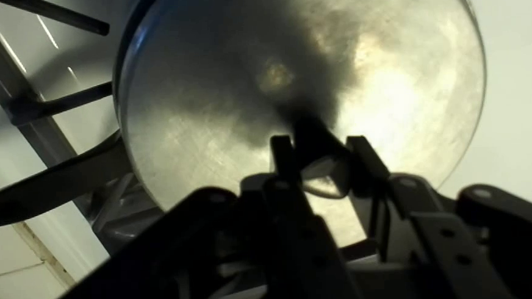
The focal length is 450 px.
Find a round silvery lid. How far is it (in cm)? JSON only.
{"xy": [312, 22], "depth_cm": 16.3}
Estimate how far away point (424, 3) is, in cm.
16.4
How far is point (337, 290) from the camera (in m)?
0.078
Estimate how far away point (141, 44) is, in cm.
16.8
